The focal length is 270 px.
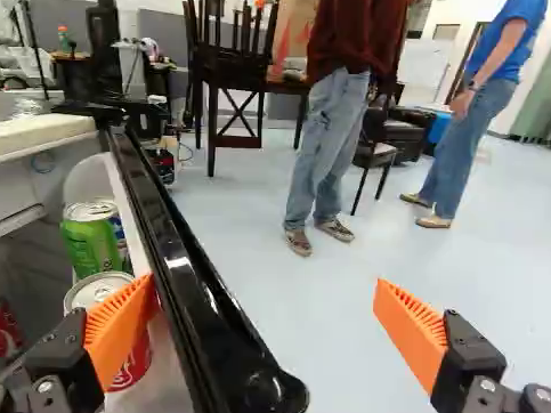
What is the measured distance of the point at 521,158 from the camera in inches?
182.68

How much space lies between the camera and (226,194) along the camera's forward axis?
1.98 m

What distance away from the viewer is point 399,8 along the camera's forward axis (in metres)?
1.21

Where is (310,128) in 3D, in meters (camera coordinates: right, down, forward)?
(0.179, -0.383, 1.374)

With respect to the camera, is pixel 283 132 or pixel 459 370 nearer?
pixel 459 370

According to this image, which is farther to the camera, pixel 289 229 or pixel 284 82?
pixel 284 82

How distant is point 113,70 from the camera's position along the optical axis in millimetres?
2226

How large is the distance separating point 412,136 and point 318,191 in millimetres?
1906

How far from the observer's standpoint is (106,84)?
7.521ft

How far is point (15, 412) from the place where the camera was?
0.09m

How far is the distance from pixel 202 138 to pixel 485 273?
2787 mm

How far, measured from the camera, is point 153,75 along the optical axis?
2421mm

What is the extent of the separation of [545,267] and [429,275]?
0.91 meters

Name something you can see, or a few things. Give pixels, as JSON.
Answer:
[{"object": "red can", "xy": [129, 362]}, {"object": "green can", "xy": [90, 241]}]

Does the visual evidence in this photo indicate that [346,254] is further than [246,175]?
No

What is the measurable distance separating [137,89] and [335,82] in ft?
4.20

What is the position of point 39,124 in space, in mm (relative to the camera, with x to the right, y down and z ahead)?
(-291, -100, 332)

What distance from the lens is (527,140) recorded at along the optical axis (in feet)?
19.12
